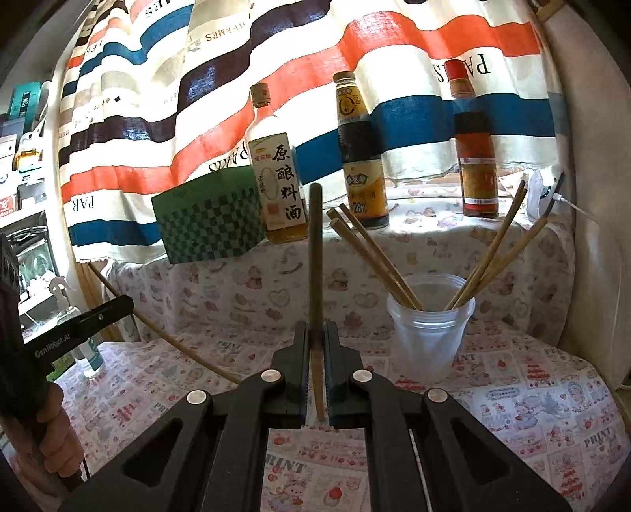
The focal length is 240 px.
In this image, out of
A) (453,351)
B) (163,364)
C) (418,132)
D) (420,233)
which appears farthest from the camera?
(163,364)

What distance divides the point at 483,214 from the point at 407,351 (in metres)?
0.231

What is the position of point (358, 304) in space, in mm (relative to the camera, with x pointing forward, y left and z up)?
(349, -63, -56)

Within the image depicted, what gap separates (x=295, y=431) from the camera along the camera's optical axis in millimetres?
206

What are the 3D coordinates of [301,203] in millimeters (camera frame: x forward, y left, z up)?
(343, 21, 91)

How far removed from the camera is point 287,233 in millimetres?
357

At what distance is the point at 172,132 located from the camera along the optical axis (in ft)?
1.356

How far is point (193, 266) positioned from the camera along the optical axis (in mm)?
400

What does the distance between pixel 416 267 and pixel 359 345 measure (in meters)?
0.134

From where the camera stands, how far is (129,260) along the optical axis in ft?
1.466

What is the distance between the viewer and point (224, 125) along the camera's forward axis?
378mm

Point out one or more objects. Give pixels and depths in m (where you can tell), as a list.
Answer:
- thin chopstick (174, 343)
- dark chopstick (316, 268)
- printed tablecloth (532, 394)
- cup (430, 327): 0.199 m

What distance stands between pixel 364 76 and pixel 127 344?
718 millimetres

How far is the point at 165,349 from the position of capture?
376 mm

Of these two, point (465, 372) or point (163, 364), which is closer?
point (465, 372)

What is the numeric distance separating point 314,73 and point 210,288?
40.5 cm

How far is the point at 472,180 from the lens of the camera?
0.923 ft

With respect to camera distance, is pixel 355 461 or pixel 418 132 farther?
pixel 418 132
